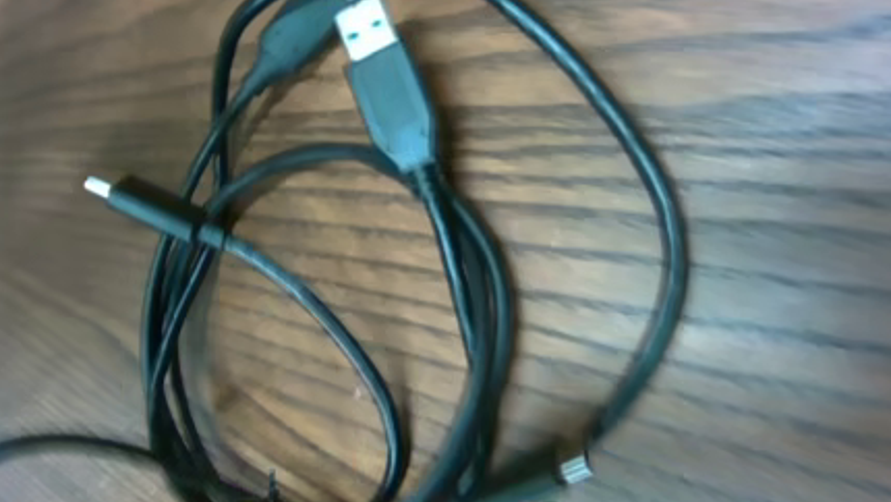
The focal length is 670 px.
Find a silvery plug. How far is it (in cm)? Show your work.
Position in the image: (359, 23)
Opposite edges: (342, 39), (389, 16)
Size in pixels = √((389 − 342)² + (39 − 16)²) = 52 px
Physical size ≈ 1.2 cm
Depth = focal length × physical size / size in pixels = 670 × 1.2 / 52 = 15.5 cm
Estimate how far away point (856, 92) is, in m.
0.117
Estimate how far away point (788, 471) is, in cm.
12.5
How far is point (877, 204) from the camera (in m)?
0.116
